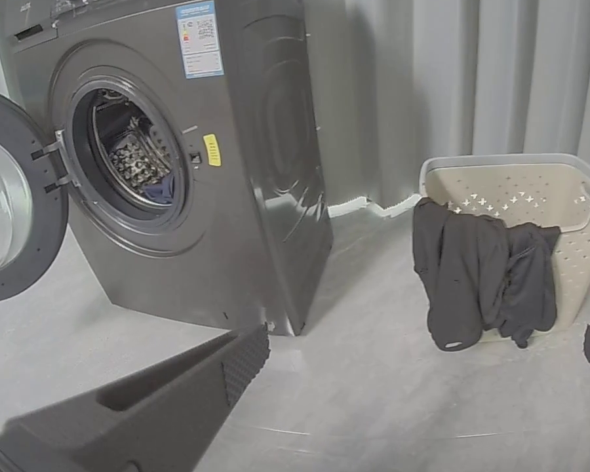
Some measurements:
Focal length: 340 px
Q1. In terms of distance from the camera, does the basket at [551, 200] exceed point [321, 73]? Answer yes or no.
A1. no

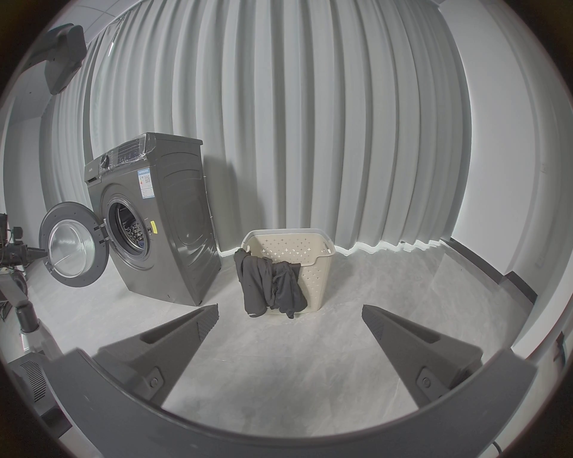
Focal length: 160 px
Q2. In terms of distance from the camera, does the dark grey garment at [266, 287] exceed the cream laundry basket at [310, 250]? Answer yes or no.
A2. no

